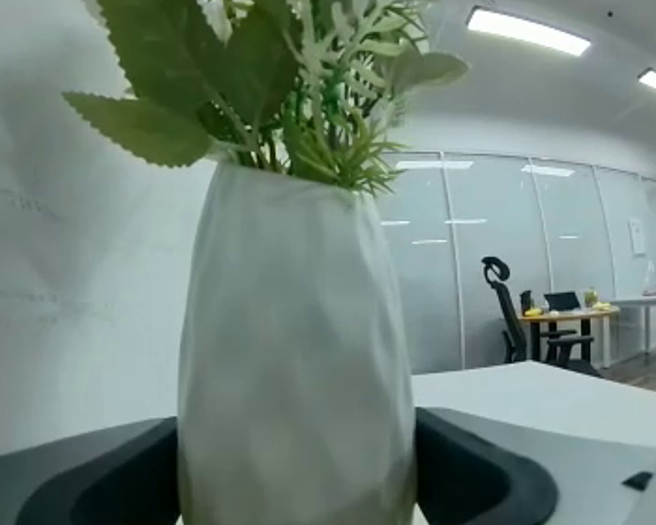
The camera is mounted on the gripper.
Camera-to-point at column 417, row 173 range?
about 10.3 feet
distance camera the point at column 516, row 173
about 10.4 feet
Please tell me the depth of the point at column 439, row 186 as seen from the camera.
about 10.2 feet
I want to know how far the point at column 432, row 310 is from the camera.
about 9.6 feet
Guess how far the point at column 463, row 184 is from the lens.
about 10.3 feet
